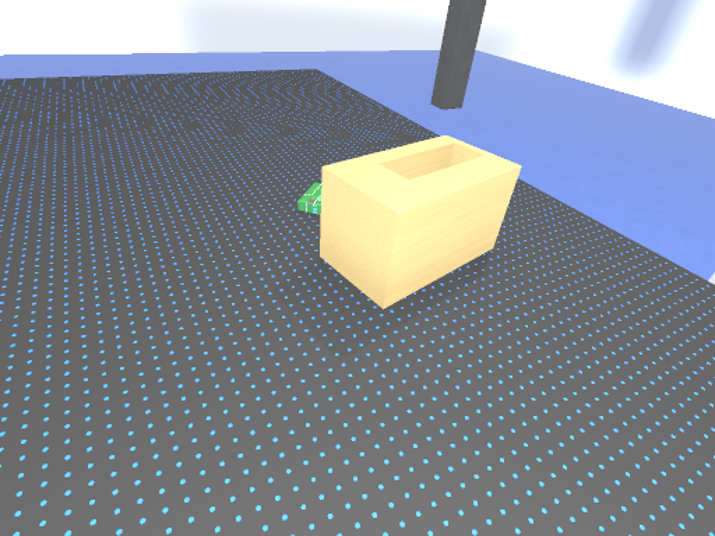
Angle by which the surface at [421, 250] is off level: 90°
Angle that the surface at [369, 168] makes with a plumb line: 90°
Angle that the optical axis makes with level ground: 37°
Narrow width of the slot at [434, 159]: 2.8 cm
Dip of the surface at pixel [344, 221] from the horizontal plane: 90°
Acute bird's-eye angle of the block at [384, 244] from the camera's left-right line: 40°
